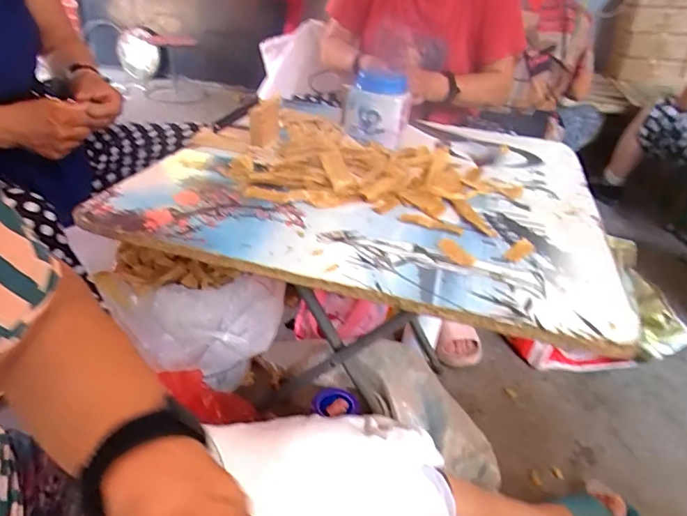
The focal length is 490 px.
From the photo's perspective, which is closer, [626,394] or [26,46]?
[26,46]

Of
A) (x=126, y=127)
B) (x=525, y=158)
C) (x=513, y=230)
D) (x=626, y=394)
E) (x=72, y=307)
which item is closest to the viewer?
(x=72, y=307)

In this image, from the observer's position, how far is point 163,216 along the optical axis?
53.1 centimetres

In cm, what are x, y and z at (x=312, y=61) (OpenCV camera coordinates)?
(-8.3, -52.3, 129.8)

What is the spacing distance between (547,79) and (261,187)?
1.25m

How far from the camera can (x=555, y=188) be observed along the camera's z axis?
0.70 m

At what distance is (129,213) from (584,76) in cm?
145.6

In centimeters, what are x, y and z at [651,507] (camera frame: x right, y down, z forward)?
(53.3, 43.1, 84.2)

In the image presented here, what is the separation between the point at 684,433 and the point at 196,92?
2.51 m

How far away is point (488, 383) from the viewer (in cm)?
104.9

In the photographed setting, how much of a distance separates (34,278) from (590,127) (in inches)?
71.75

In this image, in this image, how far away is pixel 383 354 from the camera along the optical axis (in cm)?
82.7

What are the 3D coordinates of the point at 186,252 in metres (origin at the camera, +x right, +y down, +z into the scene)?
(-0.158, -0.005, 0.489)

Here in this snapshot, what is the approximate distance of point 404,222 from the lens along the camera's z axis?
0.57 m

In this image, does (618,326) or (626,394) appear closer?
(618,326)

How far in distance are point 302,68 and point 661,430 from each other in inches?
47.88

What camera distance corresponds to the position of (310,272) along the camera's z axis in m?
0.47

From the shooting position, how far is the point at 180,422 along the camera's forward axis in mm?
266

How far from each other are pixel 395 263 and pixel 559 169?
0.43 metres

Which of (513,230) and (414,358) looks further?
(414,358)

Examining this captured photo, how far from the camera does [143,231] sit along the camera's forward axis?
0.50 meters

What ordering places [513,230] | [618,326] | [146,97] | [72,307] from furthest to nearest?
[146,97] → [513,230] → [618,326] → [72,307]

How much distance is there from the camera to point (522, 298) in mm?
460
